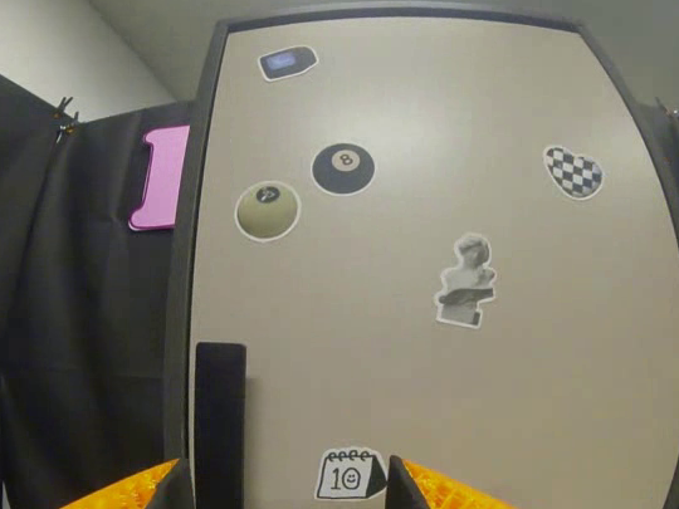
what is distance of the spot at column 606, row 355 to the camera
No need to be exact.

21 cm

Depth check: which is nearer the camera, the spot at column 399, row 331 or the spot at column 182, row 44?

the spot at column 399, row 331

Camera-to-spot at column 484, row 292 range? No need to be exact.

23 cm

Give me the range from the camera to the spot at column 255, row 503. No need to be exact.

20 cm

